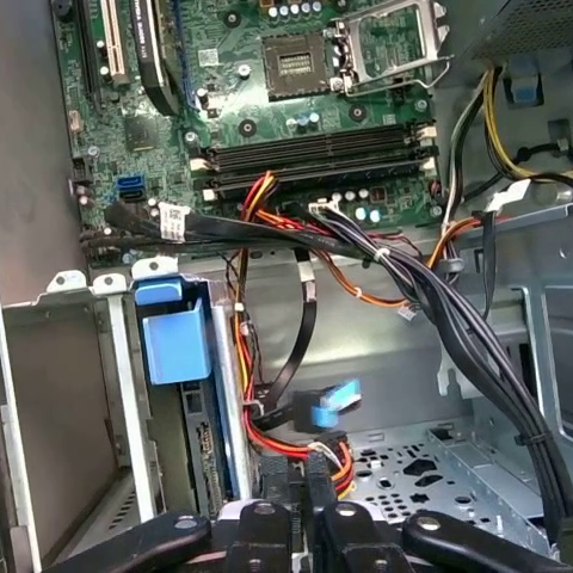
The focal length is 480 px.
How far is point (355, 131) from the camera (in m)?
0.313
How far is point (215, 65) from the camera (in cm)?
31.8
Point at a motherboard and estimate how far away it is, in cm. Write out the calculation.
Pixel: (195, 96)
Edges: (67, 115), (431, 115)
Size in the image = 431 - 67 = 364 px
Real size ~ 24.4 cm
Distance from the camera = focal length * real size / size in the image = 480 * 24.4 / 364 = 32.2 cm
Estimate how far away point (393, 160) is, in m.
0.312
